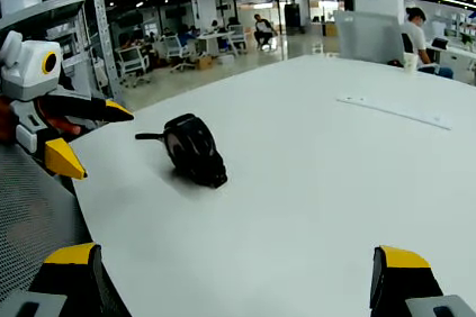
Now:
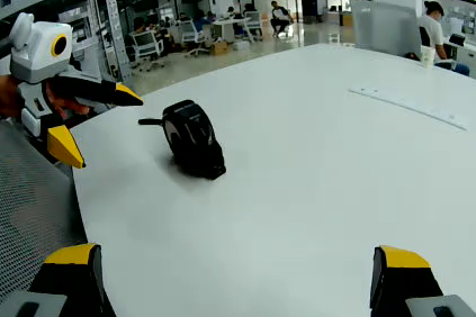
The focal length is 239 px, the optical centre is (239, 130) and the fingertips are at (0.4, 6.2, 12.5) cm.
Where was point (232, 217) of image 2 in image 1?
[236, 222]
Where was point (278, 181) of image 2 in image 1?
[277, 187]
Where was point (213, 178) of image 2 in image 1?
[215, 187]
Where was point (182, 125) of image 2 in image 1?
[185, 137]
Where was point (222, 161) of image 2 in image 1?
[223, 170]
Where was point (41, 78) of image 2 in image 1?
[32, 95]
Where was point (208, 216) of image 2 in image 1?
[211, 225]
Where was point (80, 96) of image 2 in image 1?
[70, 114]
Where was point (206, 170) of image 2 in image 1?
[209, 179]
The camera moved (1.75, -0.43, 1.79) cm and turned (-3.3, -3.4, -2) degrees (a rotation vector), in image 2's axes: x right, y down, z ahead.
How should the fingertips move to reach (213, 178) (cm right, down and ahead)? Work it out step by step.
Same point in image 1: (215, 187)
Lens distortion: small
Without the rotation = (215, 187) rotated by (3.3, 3.4, 2) degrees = (228, 172)
Disparity in x = 228 − 213 = 15 px
Pixels from centre = 228 − 239 = -11 px
Depth = (focal length × move right − pixels from centre × move ahead) ÷ disparity = (239 × 1.75 − (-11) × 1.79) ÷ 15 = (418.25 − (-19.69)) ÷ 15 = 437.94 ÷ 15 = 29.2 cm
Right of the camera = (x − centre x) × depth ÷ focal length = (213 − 239) × 29.2 ÷ 239 = -3.2 cm
Down from the camera = (y − centre y) × depth ÷ focal length = (178 − 130) × 29.2 ÷ 239 = 5.9 cm
Offset = (right, down, depth) − fingertips = (-3.2, 5.9, 29.2) − (0.4, 6.2, 12.5) = (-3.6, -0.3, 16.7) cm
Is that point where the fingertips would close? no
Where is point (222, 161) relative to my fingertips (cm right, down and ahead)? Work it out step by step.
Same point in image 1: (223, 170)
Lens distortion: small
Without the rotation = (223, 170) rotated by (3.3, 3.4, 2) degrees = (236, 156)
Disparity in x = 236 − 222 = 14 px
Pixels from centre = 236 − 239 = -3 px
Depth = (focal length × move right − pixels from centre × move ahead) ÷ disparity = (239 × 1.75 − (-3) × 1.79) ÷ 14 = (418.25 − (-5.37)) ÷ 14 = 423.62 ÷ 14 = 30.3 cm
Right of the camera = (x − centre x) × depth ÷ focal length = (222 − 239) × 30.3 ÷ 239 = -2.2 cm
Down from the camera = (y − centre y) × depth ÷ focal length = (161 − 130) × 30.3 ÷ 239 = 3.9 cm
Offset = (right, down, depth) − fingertips = (-2.2, 3.9, 30.3) − (0.4, 6.2, 12.5) = (-2.6, -2.3, 17.8) cm
Is that point where the fingertips would close? no
